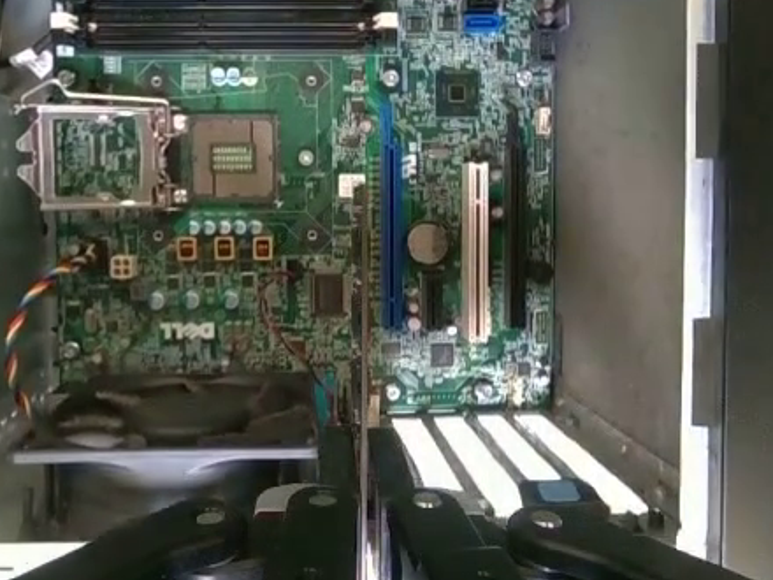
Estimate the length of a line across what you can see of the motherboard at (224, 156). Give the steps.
True size ~ 24.7 cm
Opposite edges: (33, 151), (552, 165)
Size in pixels = sqrt((552 - 33)**2 + (165 - 151)**2) = 519 px
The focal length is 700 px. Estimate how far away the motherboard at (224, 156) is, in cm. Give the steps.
Depth = focal length * true size / size in pixels = 700 * 24.7 / 519 = 33.3 cm
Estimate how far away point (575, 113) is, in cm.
32.3
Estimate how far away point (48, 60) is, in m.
0.335
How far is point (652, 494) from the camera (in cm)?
24.8
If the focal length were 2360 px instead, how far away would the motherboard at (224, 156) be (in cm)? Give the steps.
Depth = focal length * true size / size in pixels = 2360 * 24.7 / 519 = 112.3 cm
